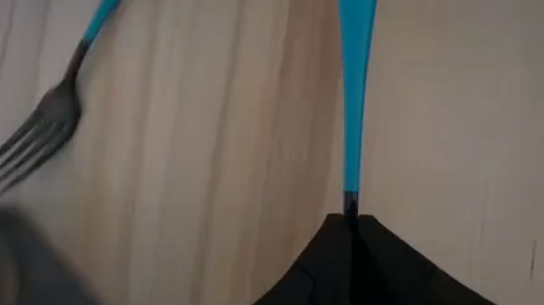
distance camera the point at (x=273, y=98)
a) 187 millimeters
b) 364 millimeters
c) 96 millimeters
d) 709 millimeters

a

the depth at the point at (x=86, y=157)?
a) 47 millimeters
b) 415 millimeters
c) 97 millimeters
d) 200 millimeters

d

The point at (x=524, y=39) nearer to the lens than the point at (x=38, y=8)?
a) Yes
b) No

a

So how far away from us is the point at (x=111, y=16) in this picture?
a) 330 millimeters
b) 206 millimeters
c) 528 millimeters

b

